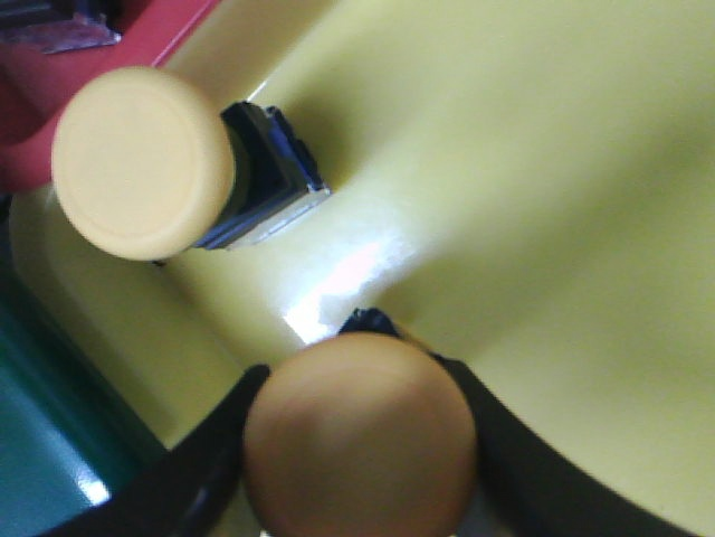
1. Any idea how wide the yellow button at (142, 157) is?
0.038 m.
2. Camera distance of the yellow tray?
0.170 m.
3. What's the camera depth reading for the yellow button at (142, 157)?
0.110 m.
